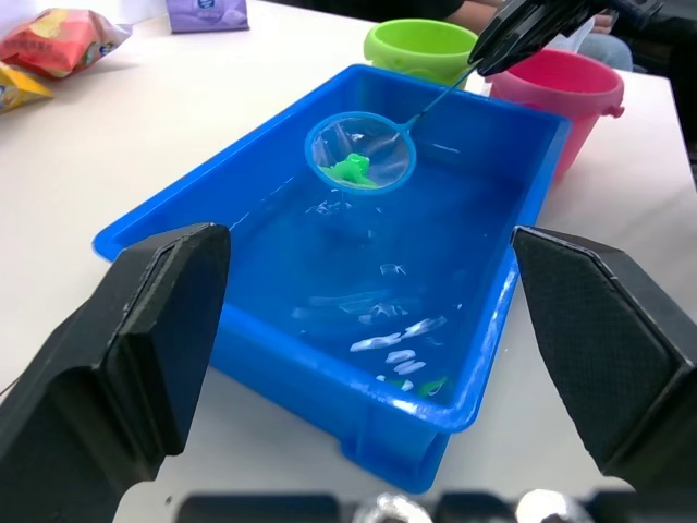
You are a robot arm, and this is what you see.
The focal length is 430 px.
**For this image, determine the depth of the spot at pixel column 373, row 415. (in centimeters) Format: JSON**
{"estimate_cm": 17.7}

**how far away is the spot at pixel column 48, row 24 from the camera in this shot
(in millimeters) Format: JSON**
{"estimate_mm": 462}

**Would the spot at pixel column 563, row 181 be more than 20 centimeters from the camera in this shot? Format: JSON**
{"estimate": true}

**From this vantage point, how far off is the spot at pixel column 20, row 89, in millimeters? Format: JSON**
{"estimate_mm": 449}

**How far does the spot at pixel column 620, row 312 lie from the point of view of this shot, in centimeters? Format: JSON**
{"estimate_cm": 6.4}

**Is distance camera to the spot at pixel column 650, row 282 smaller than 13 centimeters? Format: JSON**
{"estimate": true}

